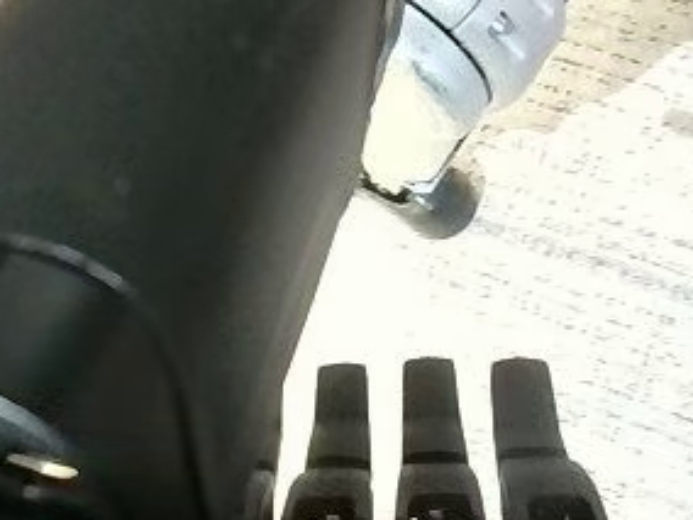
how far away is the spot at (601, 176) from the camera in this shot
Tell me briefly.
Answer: 56.4 centimetres.
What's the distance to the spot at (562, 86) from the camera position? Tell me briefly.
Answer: Maybe 57.9 centimetres.
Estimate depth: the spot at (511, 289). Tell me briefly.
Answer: It's 56.4 centimetres away.
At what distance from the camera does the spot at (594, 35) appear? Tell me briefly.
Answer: About 58.0 centimetres.
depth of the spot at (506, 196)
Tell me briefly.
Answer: The spot at (506, 196) sits about 57.5 centimetres away.
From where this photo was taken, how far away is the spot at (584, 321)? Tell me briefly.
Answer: The camera is 55.0 centimetres from the spot at (584, 321).
